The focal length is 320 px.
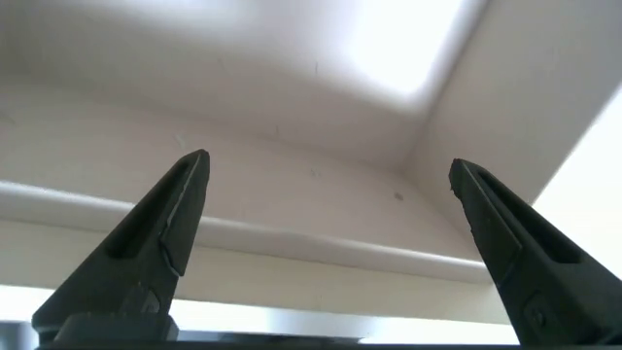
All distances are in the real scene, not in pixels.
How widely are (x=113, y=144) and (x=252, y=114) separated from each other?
115mm

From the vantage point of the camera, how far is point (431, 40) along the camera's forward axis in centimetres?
28.4

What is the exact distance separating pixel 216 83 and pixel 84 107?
93 millimetres

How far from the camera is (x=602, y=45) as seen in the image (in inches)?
7.14

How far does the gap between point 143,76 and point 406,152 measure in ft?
0.80

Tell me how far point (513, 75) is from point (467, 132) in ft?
0.17

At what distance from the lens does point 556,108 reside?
7.74 inches

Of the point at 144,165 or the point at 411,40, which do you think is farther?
the point at 411,40

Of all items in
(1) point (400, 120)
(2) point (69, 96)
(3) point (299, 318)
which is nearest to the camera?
(3) point (299, 318)

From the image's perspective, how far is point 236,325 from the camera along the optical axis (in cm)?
14.0

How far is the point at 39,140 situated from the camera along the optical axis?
0.16m

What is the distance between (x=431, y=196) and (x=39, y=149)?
270 mm

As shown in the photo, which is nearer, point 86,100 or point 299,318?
point 299,318

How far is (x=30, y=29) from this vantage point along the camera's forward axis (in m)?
0.21

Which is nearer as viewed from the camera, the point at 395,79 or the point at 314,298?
the point at 314,298

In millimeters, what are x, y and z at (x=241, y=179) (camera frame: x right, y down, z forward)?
(-44, 3, 203)

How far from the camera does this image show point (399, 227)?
218 millimetres

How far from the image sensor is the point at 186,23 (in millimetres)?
233

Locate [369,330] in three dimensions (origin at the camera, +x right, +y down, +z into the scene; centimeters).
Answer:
(2.9, 7.8, 16.0)

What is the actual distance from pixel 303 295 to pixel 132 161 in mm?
119

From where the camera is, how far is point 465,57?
27.7 cm

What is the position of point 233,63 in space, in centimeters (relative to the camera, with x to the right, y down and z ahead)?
(-6.2, -8.8, 25.3)

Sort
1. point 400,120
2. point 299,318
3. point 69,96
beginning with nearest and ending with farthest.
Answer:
point 299,318 < point 69,96 < point 400,120
